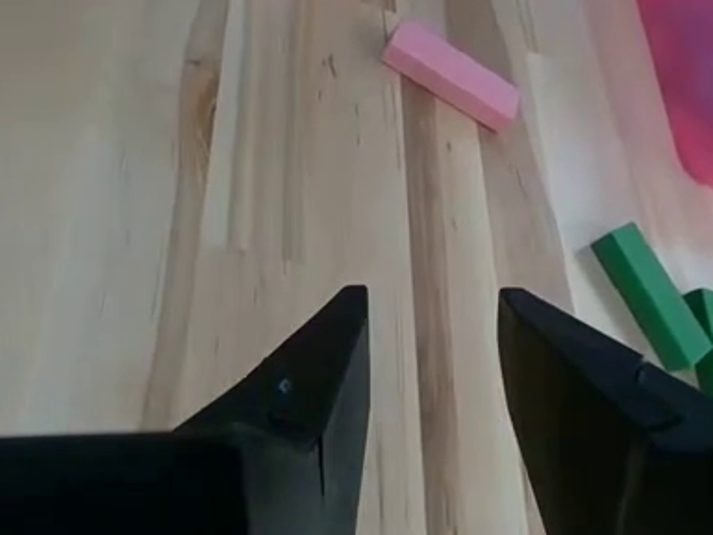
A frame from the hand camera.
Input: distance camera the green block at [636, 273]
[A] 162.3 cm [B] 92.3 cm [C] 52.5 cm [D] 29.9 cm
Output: [D] 29.9 cm
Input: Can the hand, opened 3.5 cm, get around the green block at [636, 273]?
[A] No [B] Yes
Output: [B] Yes
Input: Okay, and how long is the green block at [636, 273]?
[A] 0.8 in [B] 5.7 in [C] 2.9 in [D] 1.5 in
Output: [C] 2.9 in
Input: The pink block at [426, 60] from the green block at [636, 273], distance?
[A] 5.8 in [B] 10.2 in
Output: [A] 5.8 in
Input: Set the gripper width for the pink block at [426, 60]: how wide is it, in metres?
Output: 0.026 m
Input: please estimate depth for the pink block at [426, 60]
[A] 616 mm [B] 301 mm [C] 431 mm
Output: [B] 301 mm
